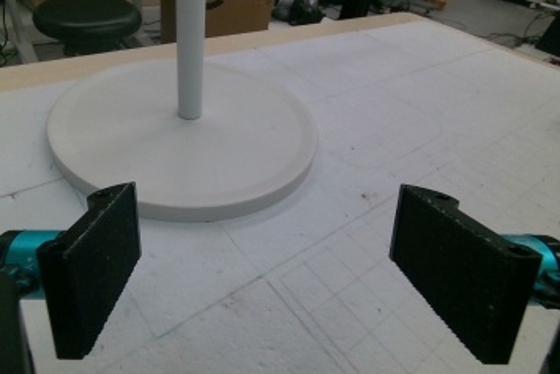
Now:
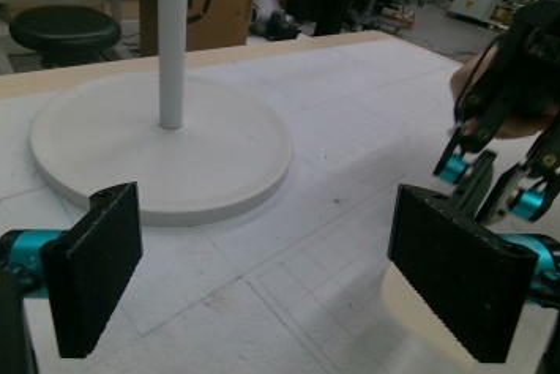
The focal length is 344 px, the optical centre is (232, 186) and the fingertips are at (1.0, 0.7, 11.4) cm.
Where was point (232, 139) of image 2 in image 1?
[253, 130]
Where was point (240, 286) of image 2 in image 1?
[260, 286]
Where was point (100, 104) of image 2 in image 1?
[117, 94]
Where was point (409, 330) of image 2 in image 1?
[443, 340]
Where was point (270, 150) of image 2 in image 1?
[293, 141]
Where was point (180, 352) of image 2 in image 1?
[197, 356]
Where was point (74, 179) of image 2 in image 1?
[90, 171]
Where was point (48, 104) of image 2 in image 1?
[65, 94]
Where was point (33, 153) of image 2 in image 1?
[50, 145]
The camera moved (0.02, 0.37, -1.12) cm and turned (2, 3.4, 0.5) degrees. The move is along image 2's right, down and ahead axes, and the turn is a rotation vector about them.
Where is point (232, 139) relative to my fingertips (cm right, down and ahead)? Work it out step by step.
Match in image 1: (253, 130)
Lens distortion: small
Without the rotation = (253, 130) rotated by (-2, -3.4, -0.5) degrees = (232, 142)
Shift in y = 142 - 139 = 3 px, too small to triangulate
Depth by eye ≈ 28.4 cm
Right of the camera = (x - centre x) * depth / focal length = (232 - 232) * 28.4 / 344 = 0.0 cm
Down from the camera = (y - centre y) * depth / focal length = (139 - 186) * 28.4 / 344 = -3.9 cm
Offset = (right, down, depth) - fingertips = (0.0, -3.9, 28.4) - (1.0, 0.7, 11.4) = (-1.0, -4.6, 17.0) cm
If I closed now, would that point be between the fingertips? no
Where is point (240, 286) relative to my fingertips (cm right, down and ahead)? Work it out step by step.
Match in image 1: (260, 286)
Lens distortion: small
Without the rotation = (260, 286) rotated by (-2, -3.4, -0.5) degrees = (241, 299)
Shift in y = 299 - 286 = 13 px
Pixels from centre = 299 - 186 = 113 px
Depth = (focal length * move down - pixels from centre * move ahead) / shift = (344 * 0.37 - 113 * (-1.12)) / 13 = (127.28 - (-126.56)) / 13 = 253.84 / 13 = 19.5 cm
Right of the camera = (x - centre x) * depth / focal length = (240 - 232) * 19.5 / 344 = 0.5 cm
Down from the camera = (y - centre y) * depth / focal length = (286 - 186) * 19.5 / 344 = 5.7 cm
Offset = (right, down, depth) - fingertips = (0.5, 5.7, 19.5) - (1.0, 0.7, 11.4) = (-0.5, 5.0, 8.1) cm
If I closed now, would that point be between the fingertips? no
